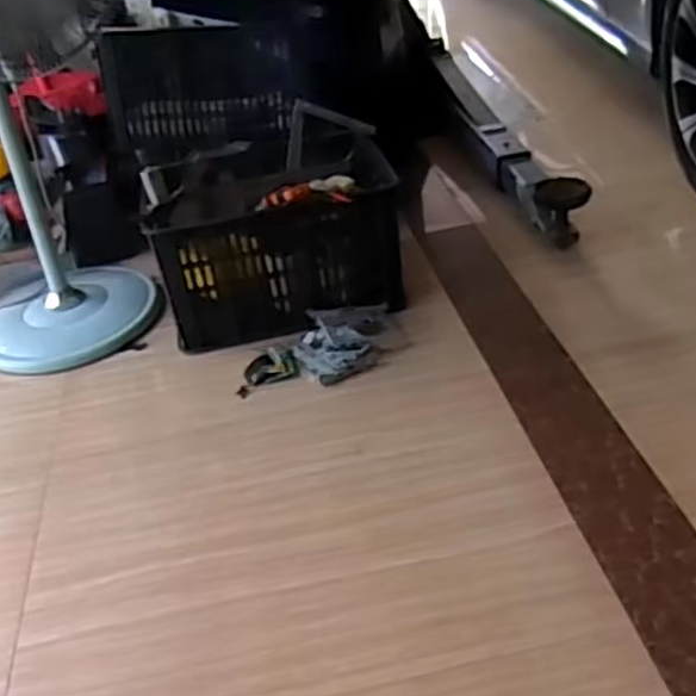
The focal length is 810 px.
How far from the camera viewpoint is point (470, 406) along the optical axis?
1.428 meters

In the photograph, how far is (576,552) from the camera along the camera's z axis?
114.1 centimetres

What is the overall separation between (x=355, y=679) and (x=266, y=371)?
69.0cm

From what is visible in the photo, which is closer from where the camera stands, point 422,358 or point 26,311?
point 422,358

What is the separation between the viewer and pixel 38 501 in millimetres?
1385

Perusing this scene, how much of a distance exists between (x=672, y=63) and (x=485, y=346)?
948 mm

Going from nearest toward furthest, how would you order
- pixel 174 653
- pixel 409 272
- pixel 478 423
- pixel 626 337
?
pixel 174 653 < pixel 478 423 < pixel 626 337 < pixel 409 272

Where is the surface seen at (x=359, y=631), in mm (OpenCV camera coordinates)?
(15, 375, 1074)

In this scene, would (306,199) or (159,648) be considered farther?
(306,199)

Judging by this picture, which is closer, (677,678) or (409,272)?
(677,678)

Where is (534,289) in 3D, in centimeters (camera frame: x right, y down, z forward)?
(40.2, -12.7, 174.0)

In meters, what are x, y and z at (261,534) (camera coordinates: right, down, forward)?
(-0.132, 0.284, 1.235)

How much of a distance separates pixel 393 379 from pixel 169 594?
57.3cm

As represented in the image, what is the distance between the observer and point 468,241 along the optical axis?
6.424 feet

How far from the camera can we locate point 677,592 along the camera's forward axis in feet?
3.484

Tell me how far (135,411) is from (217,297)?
0.292m

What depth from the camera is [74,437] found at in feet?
4.825

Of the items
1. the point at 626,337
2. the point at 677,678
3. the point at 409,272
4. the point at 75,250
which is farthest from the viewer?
the point at 75,250

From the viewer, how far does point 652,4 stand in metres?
2.041

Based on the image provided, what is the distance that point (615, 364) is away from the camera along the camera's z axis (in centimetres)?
148.7

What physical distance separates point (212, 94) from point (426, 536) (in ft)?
4.251

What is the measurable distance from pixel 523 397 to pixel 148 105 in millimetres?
1199

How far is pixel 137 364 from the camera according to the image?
1.653 meters
